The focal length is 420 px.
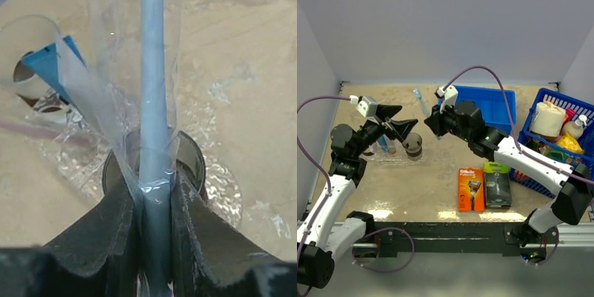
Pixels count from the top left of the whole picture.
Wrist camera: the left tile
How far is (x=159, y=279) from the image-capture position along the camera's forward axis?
0.367 ft

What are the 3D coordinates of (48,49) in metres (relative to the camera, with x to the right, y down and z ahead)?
(-0.083, -0.083, 0.349)

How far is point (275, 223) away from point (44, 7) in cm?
42.1

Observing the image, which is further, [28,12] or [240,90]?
[28,12]

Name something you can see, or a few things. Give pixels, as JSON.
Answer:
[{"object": "clear cup", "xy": [19, 53]}]

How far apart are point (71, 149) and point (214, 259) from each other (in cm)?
41.8

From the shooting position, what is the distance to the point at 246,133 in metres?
0.44

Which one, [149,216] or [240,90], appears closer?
[149,216]

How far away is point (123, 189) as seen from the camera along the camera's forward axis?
122mm

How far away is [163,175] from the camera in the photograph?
0.12 m

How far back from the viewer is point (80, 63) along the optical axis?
1.131 feet

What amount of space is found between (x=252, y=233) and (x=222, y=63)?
0.20 metres

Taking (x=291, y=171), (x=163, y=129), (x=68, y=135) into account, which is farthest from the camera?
(x=68, y=135)

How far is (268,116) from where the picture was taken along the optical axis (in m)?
0.44

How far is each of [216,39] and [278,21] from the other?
0.245ft

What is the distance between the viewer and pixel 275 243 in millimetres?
394

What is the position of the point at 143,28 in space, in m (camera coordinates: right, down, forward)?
(-0.001, -0.029, 0.101)

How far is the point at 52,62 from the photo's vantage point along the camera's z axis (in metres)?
0.36
